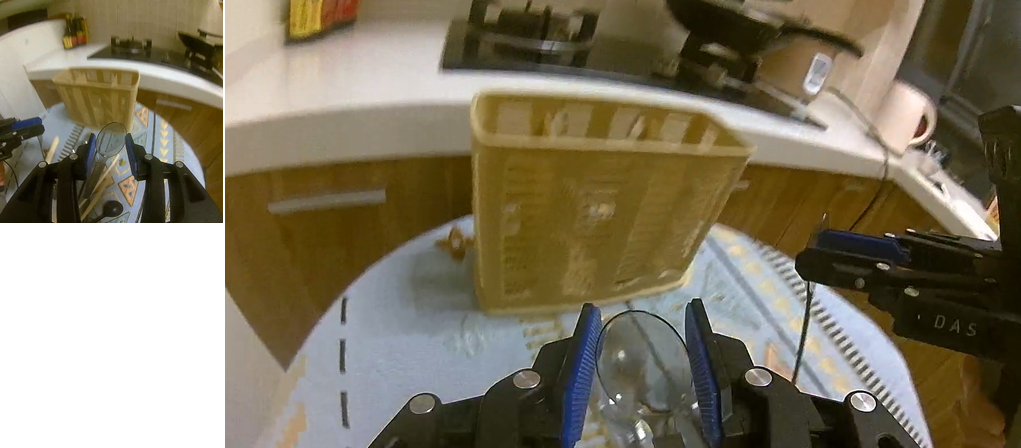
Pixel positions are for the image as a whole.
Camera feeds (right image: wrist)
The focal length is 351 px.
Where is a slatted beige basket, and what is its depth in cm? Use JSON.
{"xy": [588, 213], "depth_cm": 20.8}
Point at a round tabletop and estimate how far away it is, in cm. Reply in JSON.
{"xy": [378, 362], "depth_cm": 17.4}
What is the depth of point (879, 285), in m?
0.132
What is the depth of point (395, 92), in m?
0.229
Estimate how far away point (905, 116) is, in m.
0.873
